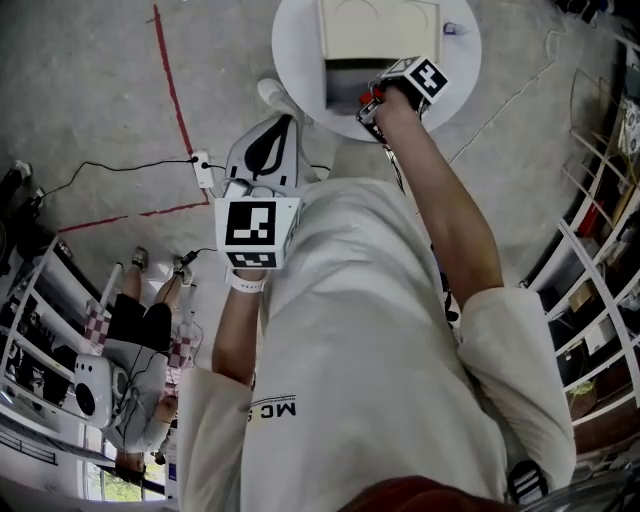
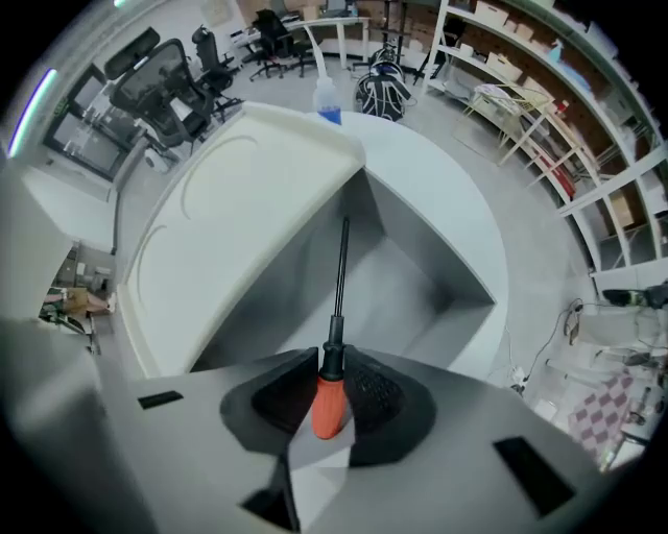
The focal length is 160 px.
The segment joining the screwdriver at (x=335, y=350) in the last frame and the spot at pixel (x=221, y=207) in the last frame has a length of 5 inches.
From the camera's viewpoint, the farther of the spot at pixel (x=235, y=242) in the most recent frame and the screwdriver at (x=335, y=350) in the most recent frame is the screwdriver at (x=335, y=350) in the most recent frame.
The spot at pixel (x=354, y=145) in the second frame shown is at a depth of 3 inches.
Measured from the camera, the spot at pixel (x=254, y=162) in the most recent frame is 3 inches away.
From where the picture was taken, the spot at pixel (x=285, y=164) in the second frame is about 3 inches away.
